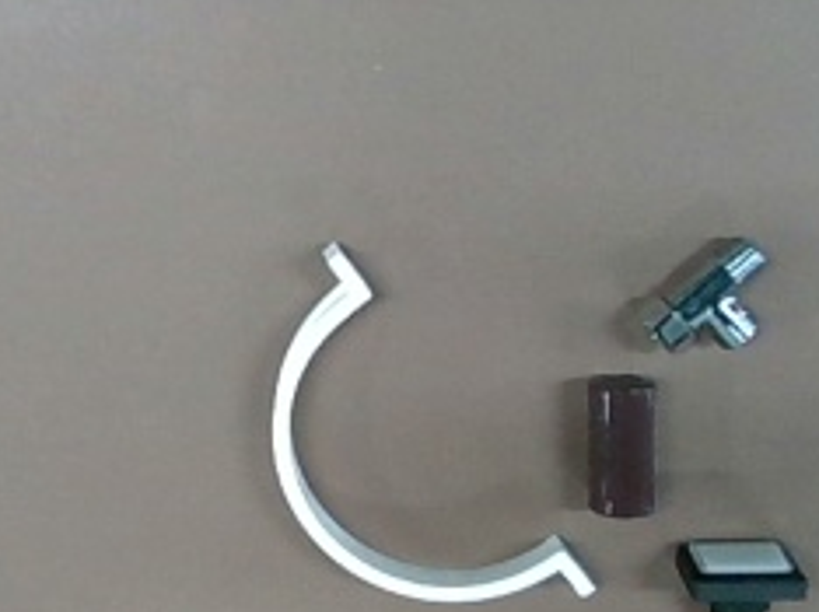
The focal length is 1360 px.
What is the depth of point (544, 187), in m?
0.618
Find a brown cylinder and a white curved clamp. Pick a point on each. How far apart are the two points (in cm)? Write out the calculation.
Brown cylinder: pixel (621, 400), depth ≈ 60.7 cm
White curved clamp: pixel (540, 564), depth ≈ 62.3 cm
Gap across the image ≈ 8.3 cm
Depth gap = 62.3 - 60.7 = 1.6 cm
Total distance = √(gap across the image² + depth gap²) = √(8.3² + 1.6²) = 8.5 cm
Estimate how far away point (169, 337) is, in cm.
64.5
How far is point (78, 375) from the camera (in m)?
0.652
